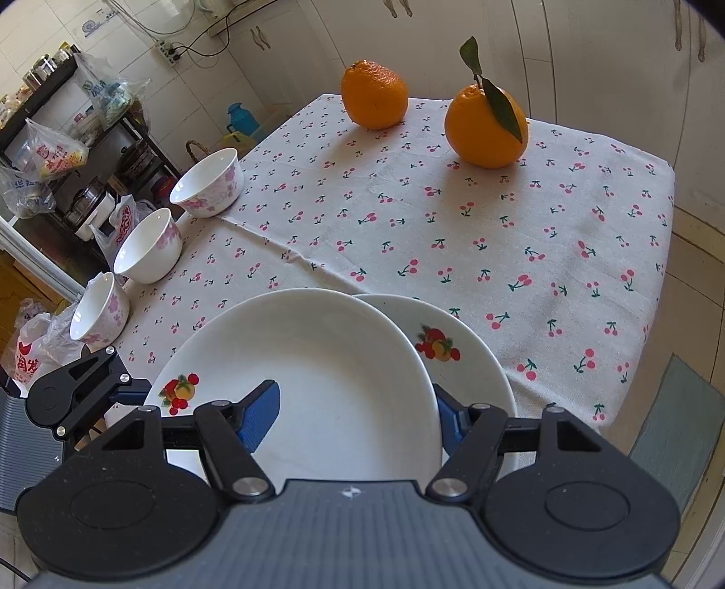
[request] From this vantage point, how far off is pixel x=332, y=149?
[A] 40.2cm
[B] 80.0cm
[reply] [A] 40.2cm
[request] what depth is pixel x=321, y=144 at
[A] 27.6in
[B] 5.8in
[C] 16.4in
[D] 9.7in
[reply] [C] 16.4in
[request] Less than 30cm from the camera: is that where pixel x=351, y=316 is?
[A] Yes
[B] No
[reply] [A] Yes
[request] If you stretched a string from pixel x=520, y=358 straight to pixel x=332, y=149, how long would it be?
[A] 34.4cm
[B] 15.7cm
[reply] [A] 34.4cm
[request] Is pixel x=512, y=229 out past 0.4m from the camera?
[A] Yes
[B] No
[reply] [B] No
